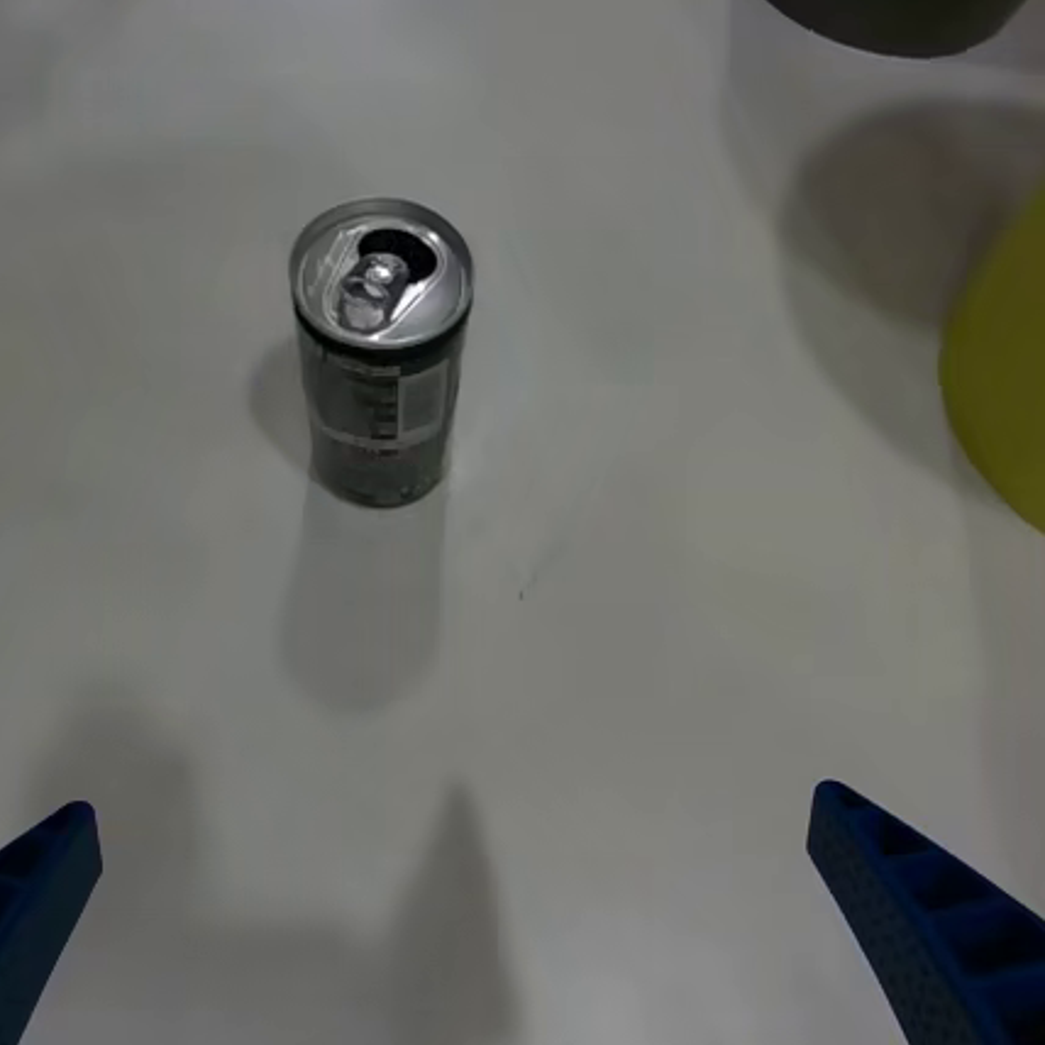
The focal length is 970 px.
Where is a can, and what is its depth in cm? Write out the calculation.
Position in the image: (379, 311)
Opposite edges: (301, 352), (460, 352)
Size in the image = 460 - 301 = 159 px
Real size ~ 4.4 cm
Depth = focal length * real size / size in the image = 970 * 4.4 / 159 = 26.8 cm
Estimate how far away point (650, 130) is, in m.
0.43
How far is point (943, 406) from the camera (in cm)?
38.1
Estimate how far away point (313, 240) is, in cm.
26.3
